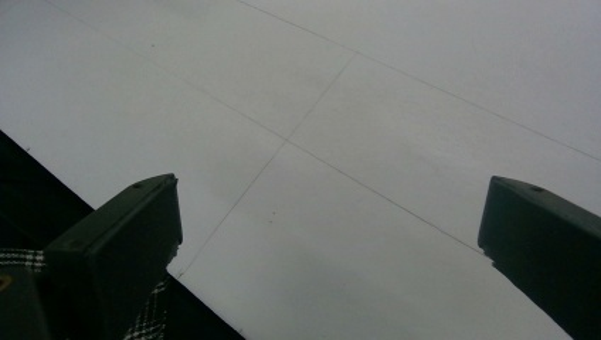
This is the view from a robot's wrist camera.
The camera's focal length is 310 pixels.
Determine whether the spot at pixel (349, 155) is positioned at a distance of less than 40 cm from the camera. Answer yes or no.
Yes

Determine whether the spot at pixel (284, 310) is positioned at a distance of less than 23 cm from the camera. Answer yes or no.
Yes

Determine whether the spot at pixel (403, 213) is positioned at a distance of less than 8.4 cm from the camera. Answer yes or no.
No

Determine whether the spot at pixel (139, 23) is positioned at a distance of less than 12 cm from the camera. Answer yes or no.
No

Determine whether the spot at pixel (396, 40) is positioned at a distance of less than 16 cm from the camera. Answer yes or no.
No

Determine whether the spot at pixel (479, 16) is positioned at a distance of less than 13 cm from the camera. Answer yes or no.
No

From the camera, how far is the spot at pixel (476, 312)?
Roughly 16.3 cm

